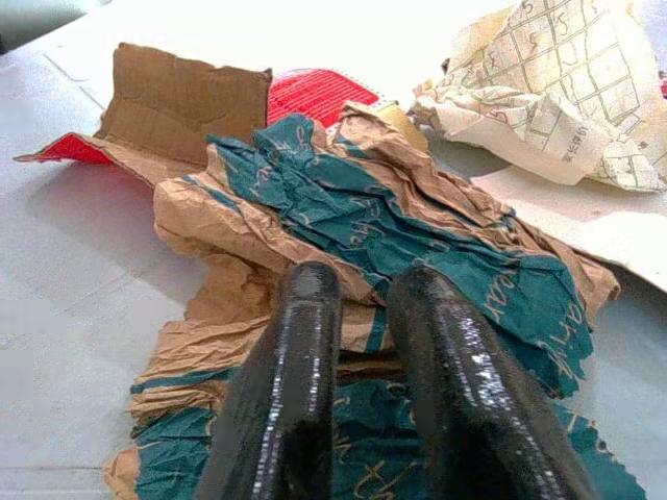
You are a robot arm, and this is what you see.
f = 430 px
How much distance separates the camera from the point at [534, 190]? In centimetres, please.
Looks like 16.5cm.
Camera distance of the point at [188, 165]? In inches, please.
Roughly 7.1in.
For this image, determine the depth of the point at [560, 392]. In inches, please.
The depth is 4.1in.
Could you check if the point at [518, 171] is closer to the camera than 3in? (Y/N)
N
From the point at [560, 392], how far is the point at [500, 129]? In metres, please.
I'd say 0.107m.
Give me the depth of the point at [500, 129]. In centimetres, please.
It's about 17.0cm away.
